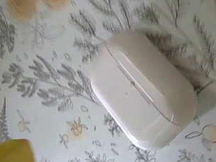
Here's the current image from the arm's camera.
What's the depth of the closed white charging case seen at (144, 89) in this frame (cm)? Around 13.1 cm.
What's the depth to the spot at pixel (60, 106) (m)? Approximately 0.207 m.
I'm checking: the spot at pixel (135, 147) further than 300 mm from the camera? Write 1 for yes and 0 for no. 0
